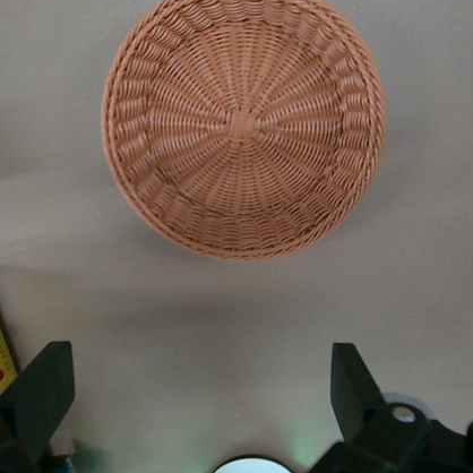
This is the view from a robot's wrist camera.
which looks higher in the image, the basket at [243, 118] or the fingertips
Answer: the basket at [243, 118]
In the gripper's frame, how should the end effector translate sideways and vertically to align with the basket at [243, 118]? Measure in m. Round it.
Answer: 0.02 m to the right and 0.10 m up
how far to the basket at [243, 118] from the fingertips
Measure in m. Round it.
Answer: 0.36 m
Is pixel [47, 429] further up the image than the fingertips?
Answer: no
